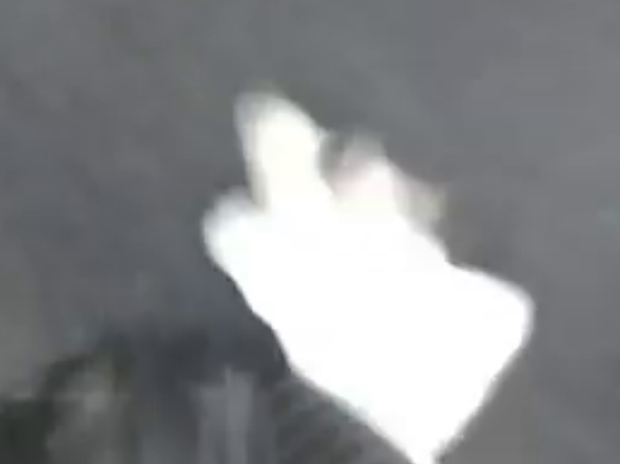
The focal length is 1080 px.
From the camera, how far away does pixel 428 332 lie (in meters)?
0.124

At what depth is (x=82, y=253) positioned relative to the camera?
0.396ft

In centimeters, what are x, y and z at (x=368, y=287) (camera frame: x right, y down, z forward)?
(0.6, 0.6, 12.1)

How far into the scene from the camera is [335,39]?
0.105 m

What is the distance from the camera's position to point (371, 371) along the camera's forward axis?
0.415ft

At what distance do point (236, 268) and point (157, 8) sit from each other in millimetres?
31

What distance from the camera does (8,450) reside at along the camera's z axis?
0.101 meters

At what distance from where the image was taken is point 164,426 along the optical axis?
0.427ft

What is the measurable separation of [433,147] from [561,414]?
39mm

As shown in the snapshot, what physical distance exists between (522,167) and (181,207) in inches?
1.42

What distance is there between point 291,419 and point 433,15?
4.2 cm

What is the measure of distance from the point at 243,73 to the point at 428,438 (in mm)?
52

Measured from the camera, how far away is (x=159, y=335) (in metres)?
0.126

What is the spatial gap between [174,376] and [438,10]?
2.09 inches

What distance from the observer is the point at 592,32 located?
103 mm

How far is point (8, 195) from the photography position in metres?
0.117

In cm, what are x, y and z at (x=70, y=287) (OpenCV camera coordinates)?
(-2.8, 0.6, 12.3)

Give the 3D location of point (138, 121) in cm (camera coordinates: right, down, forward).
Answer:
(-1.8, -1.1, 11.1)
